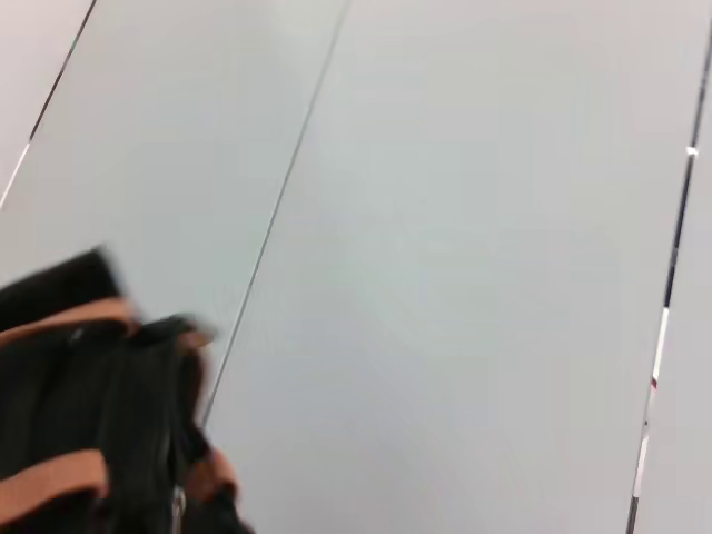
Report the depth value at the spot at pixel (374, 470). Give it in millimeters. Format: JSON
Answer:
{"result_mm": 574}
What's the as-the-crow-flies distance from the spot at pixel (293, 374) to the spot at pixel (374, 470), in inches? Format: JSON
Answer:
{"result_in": 4.5}
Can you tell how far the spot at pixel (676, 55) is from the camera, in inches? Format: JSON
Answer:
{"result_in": 23.8}
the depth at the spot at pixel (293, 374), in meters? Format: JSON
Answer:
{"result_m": 0.621}
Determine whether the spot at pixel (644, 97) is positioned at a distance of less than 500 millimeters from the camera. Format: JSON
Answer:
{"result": false}
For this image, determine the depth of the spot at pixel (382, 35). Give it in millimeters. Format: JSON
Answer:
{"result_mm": 716}
